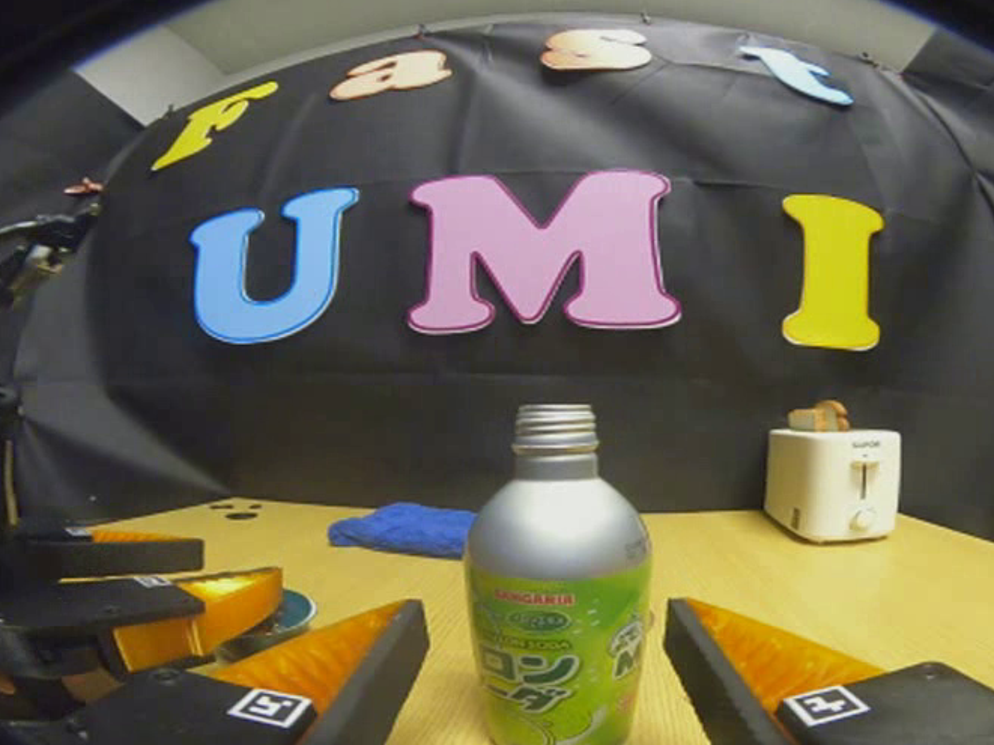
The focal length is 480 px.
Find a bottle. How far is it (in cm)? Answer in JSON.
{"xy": [560, 539], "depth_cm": 14.4}
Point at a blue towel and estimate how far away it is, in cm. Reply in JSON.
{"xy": [405, 529], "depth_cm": 56.0}
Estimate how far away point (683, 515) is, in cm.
65.9
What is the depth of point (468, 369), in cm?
63.6
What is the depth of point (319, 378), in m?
0.643
